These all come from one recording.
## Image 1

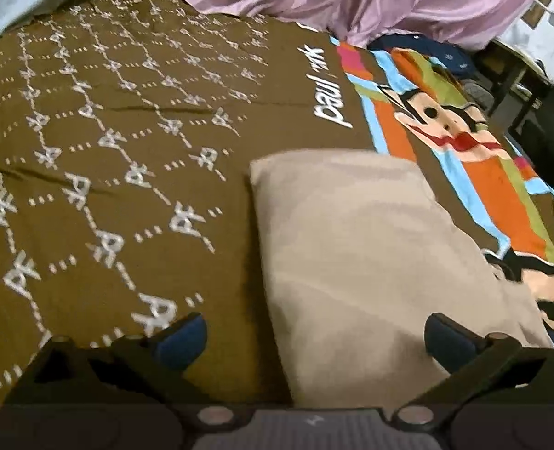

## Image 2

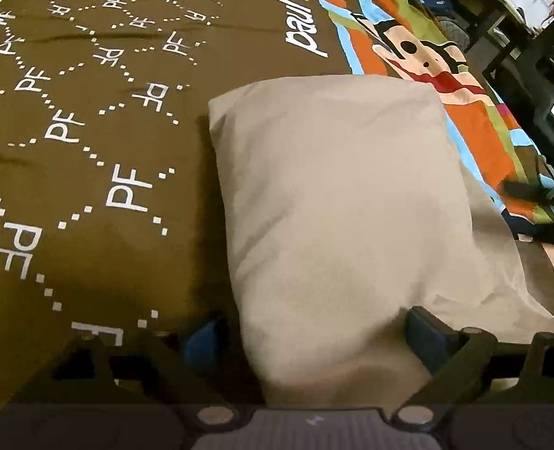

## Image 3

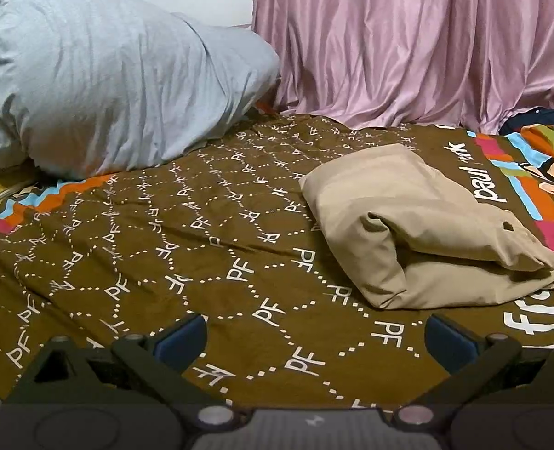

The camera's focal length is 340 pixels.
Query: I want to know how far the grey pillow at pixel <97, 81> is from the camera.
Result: 585 millimeters from the camera.
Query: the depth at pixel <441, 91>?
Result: It's roughly 1184 millimeters from the lens.
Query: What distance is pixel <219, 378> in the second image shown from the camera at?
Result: The depth is 148 millimeters.
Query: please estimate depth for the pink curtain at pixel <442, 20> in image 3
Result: 1020 millimeters or so.
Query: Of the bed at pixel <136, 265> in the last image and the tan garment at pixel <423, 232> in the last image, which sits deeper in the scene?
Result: It's the bed.
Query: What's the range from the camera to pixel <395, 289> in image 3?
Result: It's 286 millimeters away.
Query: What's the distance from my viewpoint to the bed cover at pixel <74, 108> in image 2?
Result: It's about 205 millimeters away.
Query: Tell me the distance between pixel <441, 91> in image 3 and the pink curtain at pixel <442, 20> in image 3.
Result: Best guess: 299 millimeters.
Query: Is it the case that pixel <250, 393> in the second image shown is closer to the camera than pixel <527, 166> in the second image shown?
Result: yep
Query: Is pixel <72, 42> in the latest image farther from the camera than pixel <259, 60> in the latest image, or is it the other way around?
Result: My answer is pixel <259, 60> in the latest image.
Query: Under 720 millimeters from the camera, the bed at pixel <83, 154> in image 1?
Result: yep
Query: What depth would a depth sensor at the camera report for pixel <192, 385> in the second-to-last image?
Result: It's 74 millimeters away.
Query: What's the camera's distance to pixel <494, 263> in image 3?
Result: Looks like 293 millimeters.
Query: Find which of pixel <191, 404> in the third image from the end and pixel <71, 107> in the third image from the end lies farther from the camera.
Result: My answer is pixel <71, 107> in the third image from the end.
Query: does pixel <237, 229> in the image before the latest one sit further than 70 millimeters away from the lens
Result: yep
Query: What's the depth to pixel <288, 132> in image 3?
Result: About 986 millimeters.
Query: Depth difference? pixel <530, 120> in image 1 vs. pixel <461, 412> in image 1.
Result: Estimated 870 millimeters.
